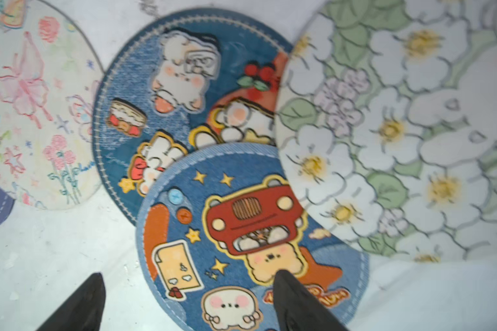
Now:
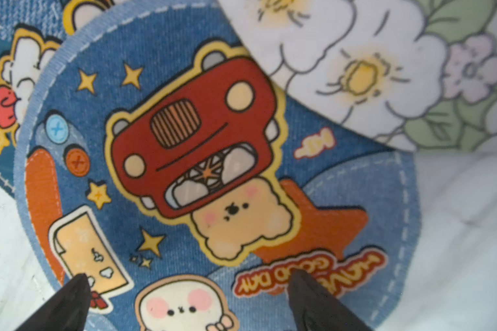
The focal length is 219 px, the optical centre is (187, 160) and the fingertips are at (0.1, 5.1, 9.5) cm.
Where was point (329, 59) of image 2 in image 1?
[329, 201]
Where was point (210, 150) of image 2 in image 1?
[264, 225]
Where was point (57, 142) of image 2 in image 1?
[173, 203]
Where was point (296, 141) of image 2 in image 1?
[310, 230]
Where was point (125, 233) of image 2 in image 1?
[204, 258]
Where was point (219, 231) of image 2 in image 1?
[261, 266]
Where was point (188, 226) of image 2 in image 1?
[243, 261]
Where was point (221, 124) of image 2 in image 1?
[272, 213]
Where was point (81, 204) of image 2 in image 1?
[180, 238]
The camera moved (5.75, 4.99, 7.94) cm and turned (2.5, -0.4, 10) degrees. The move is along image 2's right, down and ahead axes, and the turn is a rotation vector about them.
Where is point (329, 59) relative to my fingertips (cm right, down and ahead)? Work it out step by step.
Same point in image 1: (329, 201)
Lens distortion: small, but non-square pixels can throw off triangulation
Estimated depth ≈ 7.9 cm
Right of the camera ≈ 5.1 cm
Down from the camera ≈ -3.4 cm
Offset = (right, down, depth) - fingertips = (5.1, -3.4, 7.9) - (0.1, 5.1, 9.5) = (5.0, -8.5, -1.6) cm
Between the fingers? no
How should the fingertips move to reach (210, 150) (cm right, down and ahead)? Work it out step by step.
Same point in image 1: (264, 225)
Lens distortion: small, but non-square pixels can throw off triangulation
Estimated depth ≈ 9.6 cm
Right of the camera = (x - centre x) × depth / focal length = (210 - 187) × 9.6 / 219 = 1.0 cm
Down from the camera = (y - centre y) × depth / focal length = (150 - 160) × 9.6 / 219 = -0.4 cm
Offset = (right, down, depth) - fingertips = (1.0, -0.4, 9.6) - (0.1, 5.1, 9.5) = (0.9, -5.5, 0.1) cm
Between the fingers? no
